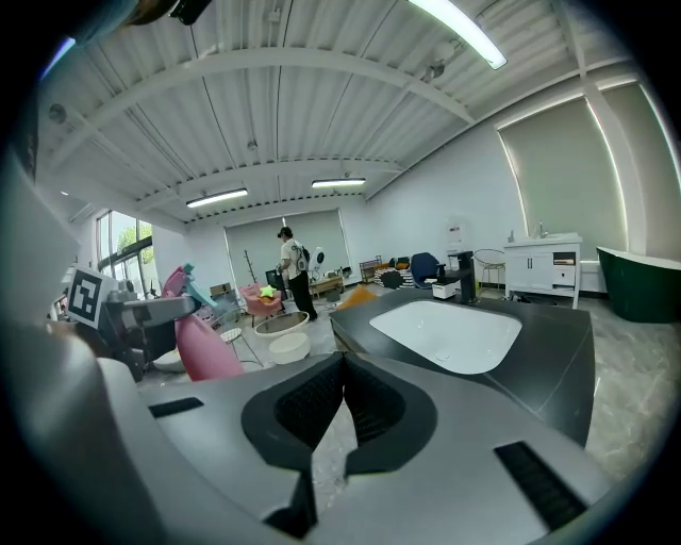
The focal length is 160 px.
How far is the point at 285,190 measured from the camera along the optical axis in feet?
12.03

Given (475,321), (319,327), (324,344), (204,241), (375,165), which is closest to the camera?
(475,321)

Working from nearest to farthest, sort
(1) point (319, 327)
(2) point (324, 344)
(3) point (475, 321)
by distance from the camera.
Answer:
(3) point (475, 321), (2) point (324, 344), (1) point (319, 327)

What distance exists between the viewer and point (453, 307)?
527 mm

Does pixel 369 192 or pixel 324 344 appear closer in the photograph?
pixel 324 344

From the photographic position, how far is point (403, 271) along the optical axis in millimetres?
3521

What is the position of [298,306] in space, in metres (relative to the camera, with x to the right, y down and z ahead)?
(-0.780, 0.575, 2.699)

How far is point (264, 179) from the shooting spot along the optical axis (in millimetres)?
2901

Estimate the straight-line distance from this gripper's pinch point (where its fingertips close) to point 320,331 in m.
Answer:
2.39

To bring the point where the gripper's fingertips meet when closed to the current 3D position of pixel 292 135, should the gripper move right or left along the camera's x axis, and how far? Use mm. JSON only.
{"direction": "left", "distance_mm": 751}

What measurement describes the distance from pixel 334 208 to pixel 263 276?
3.00 m

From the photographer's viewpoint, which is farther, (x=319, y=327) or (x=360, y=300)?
(x=319, y=327)

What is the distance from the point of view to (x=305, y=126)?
175.7 centimetres

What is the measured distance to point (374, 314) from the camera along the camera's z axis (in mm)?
644

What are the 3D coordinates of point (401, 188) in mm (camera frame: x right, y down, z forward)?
(1492, -2154, 3700)

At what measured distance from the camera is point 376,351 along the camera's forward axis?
389 mm

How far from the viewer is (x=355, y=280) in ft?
17.04

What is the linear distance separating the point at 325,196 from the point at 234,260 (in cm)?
332.5

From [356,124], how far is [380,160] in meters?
1.38

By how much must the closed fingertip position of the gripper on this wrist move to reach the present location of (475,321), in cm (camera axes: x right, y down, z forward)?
(42.3, 10.2, 30.5)

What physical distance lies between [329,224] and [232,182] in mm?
2907

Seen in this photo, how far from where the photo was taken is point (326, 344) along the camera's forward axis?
1930mm

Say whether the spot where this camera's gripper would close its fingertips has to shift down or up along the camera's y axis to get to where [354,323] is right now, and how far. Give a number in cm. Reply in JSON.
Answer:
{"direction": "down", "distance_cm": 14.0}

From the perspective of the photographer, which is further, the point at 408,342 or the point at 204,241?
the point at 204,241

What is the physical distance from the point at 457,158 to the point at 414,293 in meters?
3.12

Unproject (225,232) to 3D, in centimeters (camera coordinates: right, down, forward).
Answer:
(-338.7, -115.9, 391.5)

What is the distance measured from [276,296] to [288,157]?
9.178ft
